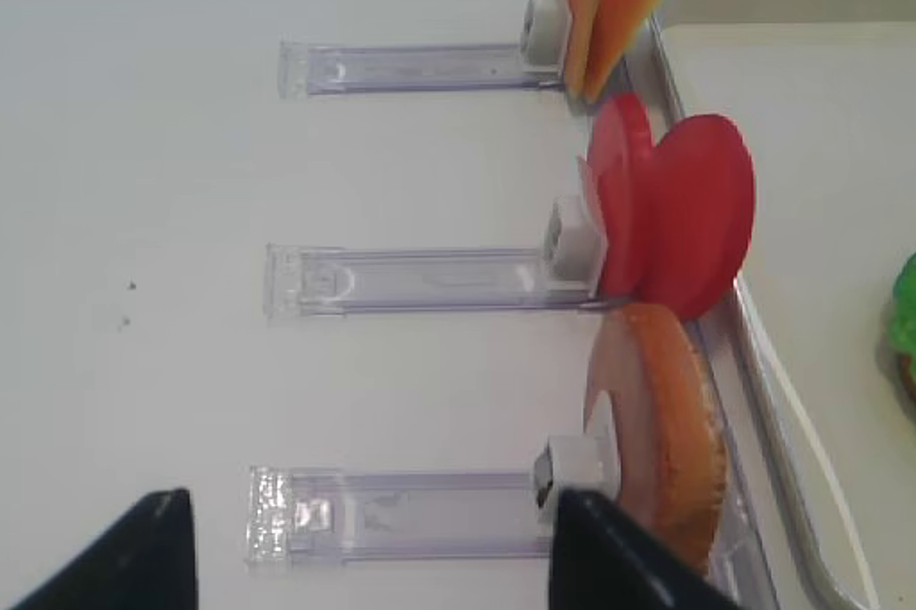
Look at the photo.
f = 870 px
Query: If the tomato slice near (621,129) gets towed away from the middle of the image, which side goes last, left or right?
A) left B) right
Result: A
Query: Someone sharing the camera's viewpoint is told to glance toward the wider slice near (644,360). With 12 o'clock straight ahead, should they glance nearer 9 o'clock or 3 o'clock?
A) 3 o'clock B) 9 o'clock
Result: A
